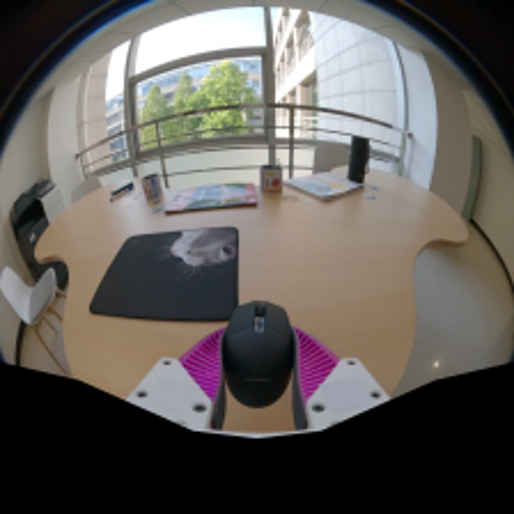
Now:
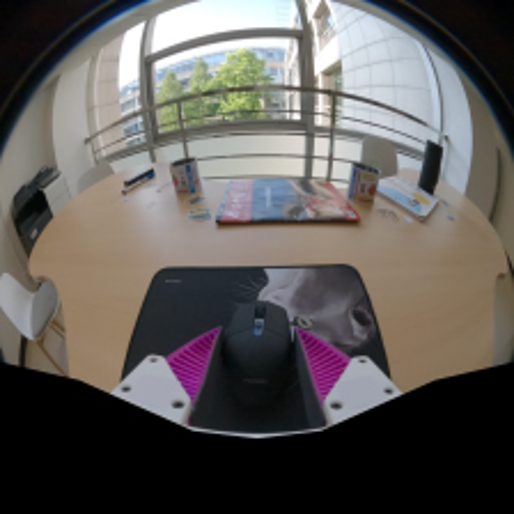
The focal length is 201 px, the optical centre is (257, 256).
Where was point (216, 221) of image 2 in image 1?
[165, 211]
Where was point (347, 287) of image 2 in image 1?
[225, 237]
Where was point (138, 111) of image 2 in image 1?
[123, 130]
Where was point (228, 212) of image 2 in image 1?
[173, 206]
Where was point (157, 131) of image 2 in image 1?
[138, 149]
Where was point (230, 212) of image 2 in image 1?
[174, 205]
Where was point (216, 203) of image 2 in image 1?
[168, 201]
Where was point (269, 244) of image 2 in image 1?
[190, 220]
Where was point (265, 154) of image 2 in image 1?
[232, 167]
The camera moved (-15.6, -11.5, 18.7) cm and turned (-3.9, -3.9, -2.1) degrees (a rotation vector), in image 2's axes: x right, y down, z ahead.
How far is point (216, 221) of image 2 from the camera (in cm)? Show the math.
Same point in image 1: (165, 211)
Lens distortion: too large to triangulate
Depth: about 37.0 cm
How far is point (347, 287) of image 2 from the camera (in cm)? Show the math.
Same point in image 1: (225, 237)
Lens distortion: too large to triangulate
Depth: about 24.5 cm
